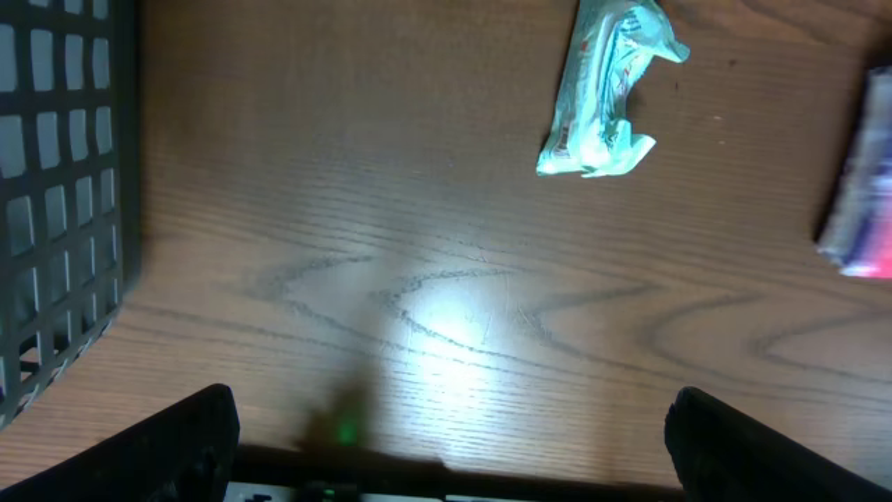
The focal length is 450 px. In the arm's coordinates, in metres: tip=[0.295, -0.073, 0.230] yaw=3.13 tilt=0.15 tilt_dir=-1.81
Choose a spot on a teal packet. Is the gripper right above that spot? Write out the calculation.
Teal packet: at (623, 34)
Where the gripper would land: (437, 196)
Error right in the picture ≈ 0.101 m
Error up in the picture ≈ 0.101 m
Picture right, in the arm's axes = (cos(yaw), sin(yaw)) = (cos(3.13), sin(3.13)) = (-1.000, 0.012)
Picture up, in the arm's axes = (-sin(yaw), cos(yaw)) = (-0.012, -1.000)
Move = error right × picture right + error up × picture up = 0.101 × (-1.000, 0.012) + 0.101 × (-0.012, -1.000) = (-0.102, -0.100) m
Target = tip + move = (0.295, -0.073) + (-0.102, -0.100) = (0.193, -0.173) m
Distance to move = √((-0.102)² + (-0.100)²) = 0.143 m
Lined up (within 0.02 m)? 0.143 ≥ 0.02, so no
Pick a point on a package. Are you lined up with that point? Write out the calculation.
Package: at (856, 237)
Where the gripper would land: (437, 196)
Error right in the picture ≈ 0.291 m
Error up in the picture ≈ -0.022 m
Picture right, in the arm's axes = (cos(yaw), sin(yaw)) = (cos(3.13), sin(3.13)) = (-1.000, 0.012)
Picture up, in the arm's axes = (-sin(yaw), cos(yaw)) = (-0.012, -1.000)
Move = error right × picture right + error up × picture up = 0.291 × (-1.000, 0.012) + (-0.022) × (-0.012, -1.000) = (-0.291, 0.025) m
Target = tip + move = (0.295, -0.073) + (-0.291, 0.025) = (0.004, -0.048) m
Distance to move = √((-0.291)² + 0.025²) = 0.292 m
Lined up (within 0.02 m)? 0.292 ≥ 0.02, so no
